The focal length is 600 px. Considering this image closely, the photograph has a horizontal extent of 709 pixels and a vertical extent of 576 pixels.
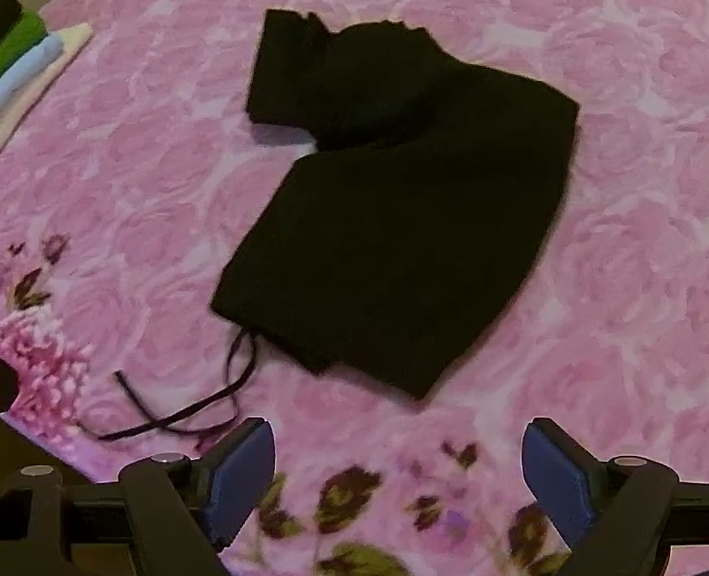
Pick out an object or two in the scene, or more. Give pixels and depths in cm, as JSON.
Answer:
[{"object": "thin drawstring", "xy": [193, 414], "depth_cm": 53.1}]

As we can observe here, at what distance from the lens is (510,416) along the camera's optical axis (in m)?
0.461

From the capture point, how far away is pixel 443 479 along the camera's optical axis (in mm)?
451

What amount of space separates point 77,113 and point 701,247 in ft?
2.819

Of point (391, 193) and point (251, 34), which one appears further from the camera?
point (251, 34)

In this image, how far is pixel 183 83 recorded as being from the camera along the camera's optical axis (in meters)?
0.796

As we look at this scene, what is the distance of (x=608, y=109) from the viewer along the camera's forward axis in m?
0.582

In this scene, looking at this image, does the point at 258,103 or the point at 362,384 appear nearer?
the point at 362,384

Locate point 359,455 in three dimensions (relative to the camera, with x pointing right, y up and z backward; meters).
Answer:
(0.003, -0.135, -0.479)

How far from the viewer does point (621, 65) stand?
1.998ft

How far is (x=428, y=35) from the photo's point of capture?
2.186 ft

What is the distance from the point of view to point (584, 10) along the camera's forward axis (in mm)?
666

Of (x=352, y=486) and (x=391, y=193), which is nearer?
(x=352, y=486)

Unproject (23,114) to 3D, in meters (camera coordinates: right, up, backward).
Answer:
(-0.565, 0.293, -0.899)

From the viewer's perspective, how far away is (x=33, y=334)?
0.637 meters

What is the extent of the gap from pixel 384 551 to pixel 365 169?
366 millimetres

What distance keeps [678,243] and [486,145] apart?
0.212 metres

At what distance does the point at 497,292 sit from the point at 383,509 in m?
0.201
